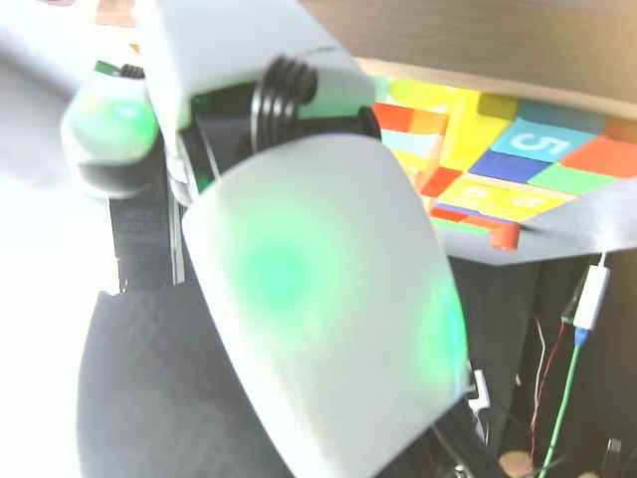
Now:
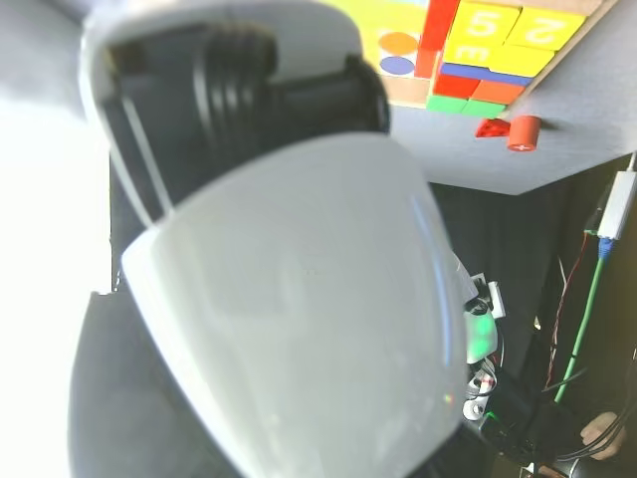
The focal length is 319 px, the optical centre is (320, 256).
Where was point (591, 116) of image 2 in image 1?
[566, 227]
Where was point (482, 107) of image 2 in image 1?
[470, 227]
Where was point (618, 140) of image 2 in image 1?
[590, 244]
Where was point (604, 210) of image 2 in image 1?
[579, 300]
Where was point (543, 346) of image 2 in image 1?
[526, 402]
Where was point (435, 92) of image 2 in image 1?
[428, 215]
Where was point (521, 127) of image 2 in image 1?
[503, 233]
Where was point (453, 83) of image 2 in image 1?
[446, 213]
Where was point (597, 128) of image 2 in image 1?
[571, 235]
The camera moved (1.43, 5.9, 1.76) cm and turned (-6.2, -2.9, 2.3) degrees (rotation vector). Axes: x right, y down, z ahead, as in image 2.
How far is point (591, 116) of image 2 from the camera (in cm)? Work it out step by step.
Same point in image 1: (566, 227)
Lens distortion: too large to triangulate
Estimated depth: about 28.6 cm
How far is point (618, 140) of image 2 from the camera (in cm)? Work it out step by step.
Same point in image 1: (590, 244)
Lens distortion: too large to triangulate
Estimated depth: about 32.1 cm
